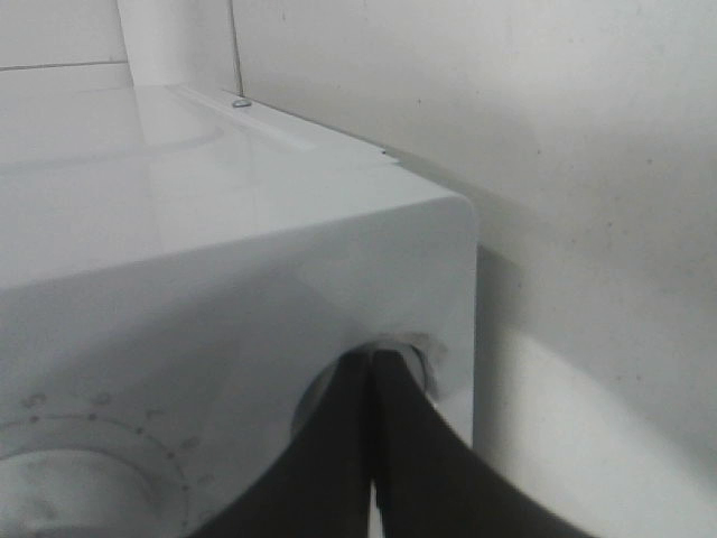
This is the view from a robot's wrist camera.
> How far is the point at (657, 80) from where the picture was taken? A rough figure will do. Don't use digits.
ten centimetres
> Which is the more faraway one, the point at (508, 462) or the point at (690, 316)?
the point at (508, 462)
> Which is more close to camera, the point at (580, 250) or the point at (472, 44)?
the point at (580, 250)
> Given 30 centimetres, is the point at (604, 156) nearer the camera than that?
yes
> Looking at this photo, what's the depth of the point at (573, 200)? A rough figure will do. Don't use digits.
twelve centimetres
